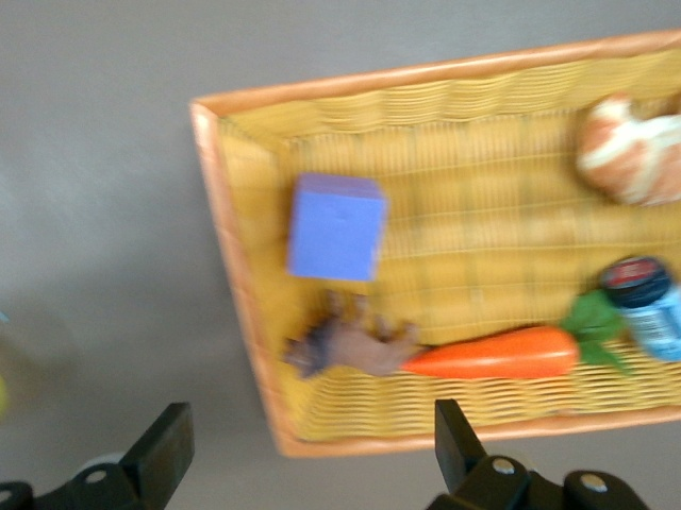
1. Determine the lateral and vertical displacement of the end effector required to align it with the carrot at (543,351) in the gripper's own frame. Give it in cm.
Right: 18.0 centimeters, down: 4.0 centimeters
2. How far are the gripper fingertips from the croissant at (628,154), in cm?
Roughly 27.7 centimeters
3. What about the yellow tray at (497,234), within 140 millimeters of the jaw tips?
No
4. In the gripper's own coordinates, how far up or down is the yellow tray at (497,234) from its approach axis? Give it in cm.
Up: 5.7 centimeters
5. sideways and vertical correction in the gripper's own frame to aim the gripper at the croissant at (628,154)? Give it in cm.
Right: 21.2 centimeters, up: 11.6 centimeters
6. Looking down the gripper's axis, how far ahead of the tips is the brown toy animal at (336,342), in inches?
Roughly 6.1 inches
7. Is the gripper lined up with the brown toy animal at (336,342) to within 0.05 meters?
Yes
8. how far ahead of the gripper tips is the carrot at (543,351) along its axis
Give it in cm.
Roughly 17.3 centimeters
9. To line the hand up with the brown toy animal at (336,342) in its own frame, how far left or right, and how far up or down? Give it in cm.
Right: 0.8 centimeters, down: 2.5 centimeters
